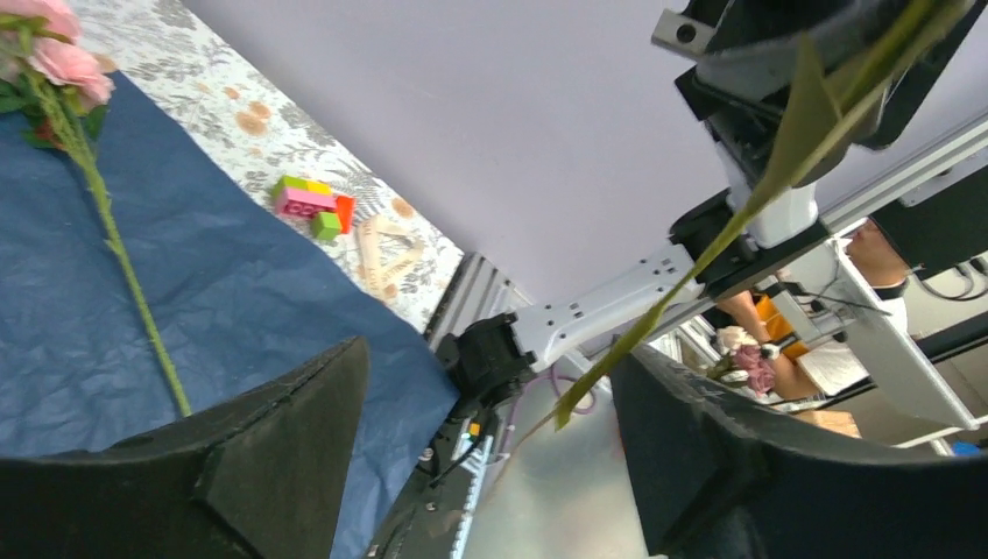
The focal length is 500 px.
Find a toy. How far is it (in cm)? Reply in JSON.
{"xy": [327, 226], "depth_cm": 61.7}
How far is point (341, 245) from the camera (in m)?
0.648
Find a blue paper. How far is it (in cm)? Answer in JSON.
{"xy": [255, 302], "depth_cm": 50.8}
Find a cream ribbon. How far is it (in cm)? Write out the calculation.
Position in the image: (382, 274)
Edges: (355, 229), (405, 275)
Apparent span = sqrt((405 - 355)**2 + (275 - 229)**2) = 68 px
Actual span ~ 9.1 cm
Depth = focal length * actual span / apparent span = 500 * 9.1 / 68 = 66.9 cm
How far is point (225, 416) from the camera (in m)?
0.084
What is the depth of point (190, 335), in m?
0.446
